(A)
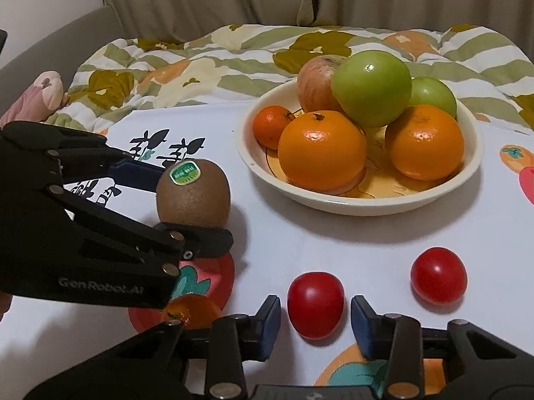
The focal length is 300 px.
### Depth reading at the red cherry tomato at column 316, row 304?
149 millimeters.

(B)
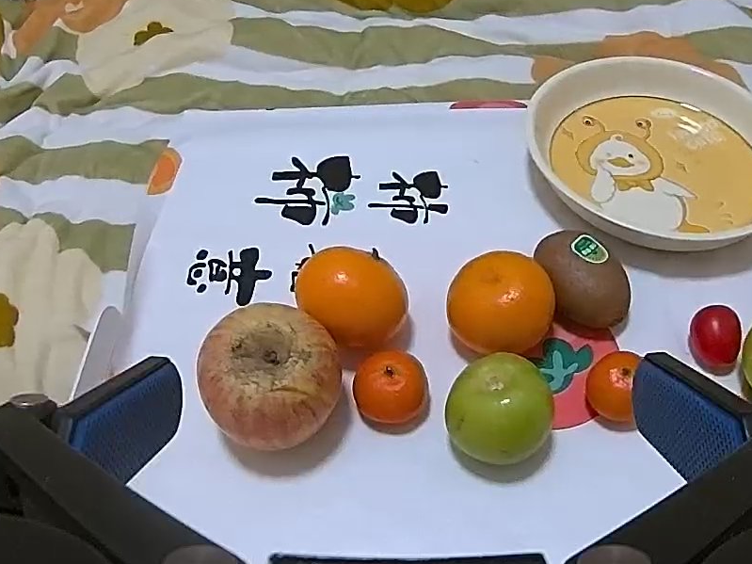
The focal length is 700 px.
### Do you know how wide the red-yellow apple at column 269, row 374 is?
70 millimeters.

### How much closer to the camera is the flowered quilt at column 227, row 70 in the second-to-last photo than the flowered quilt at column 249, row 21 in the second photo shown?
186 millimeters.

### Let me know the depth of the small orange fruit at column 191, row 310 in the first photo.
144 millimeters.

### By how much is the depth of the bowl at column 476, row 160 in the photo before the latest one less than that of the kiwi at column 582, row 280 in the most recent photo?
191 millimeters.

